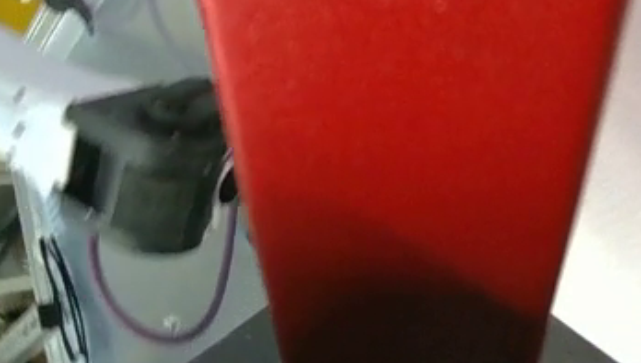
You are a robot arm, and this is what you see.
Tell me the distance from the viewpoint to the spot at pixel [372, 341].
71 millimetres
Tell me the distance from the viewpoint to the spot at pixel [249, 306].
569 millimetres
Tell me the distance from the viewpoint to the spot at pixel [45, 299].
868 millimetres
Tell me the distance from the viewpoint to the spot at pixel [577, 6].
47 millimetres
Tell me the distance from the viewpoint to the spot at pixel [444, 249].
62 millimetres
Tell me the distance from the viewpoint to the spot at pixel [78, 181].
425 millimetres
